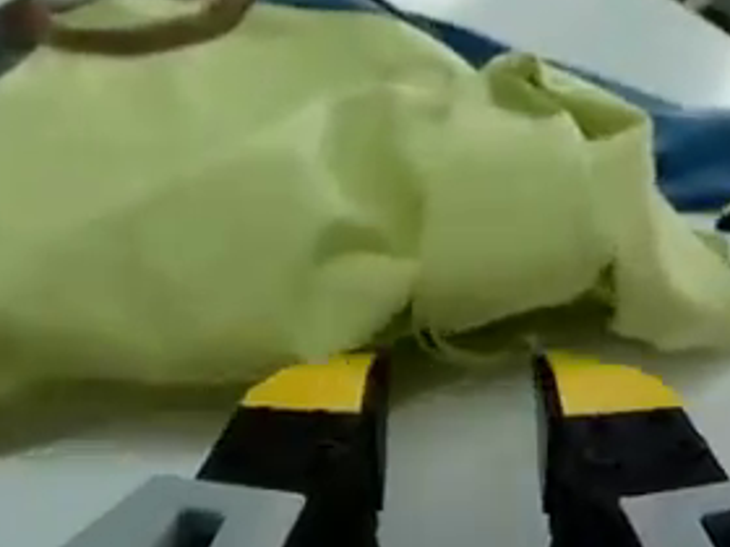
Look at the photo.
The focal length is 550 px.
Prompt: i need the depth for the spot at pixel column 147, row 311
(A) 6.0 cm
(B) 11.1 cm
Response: (B)

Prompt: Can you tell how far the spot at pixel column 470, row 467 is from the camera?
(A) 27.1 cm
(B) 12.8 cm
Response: (B)

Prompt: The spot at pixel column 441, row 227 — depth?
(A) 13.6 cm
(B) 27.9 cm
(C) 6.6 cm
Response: (A)

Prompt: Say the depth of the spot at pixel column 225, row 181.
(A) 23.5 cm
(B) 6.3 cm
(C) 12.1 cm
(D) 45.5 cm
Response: (C)

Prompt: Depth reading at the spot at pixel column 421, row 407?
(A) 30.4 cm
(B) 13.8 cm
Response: (B)

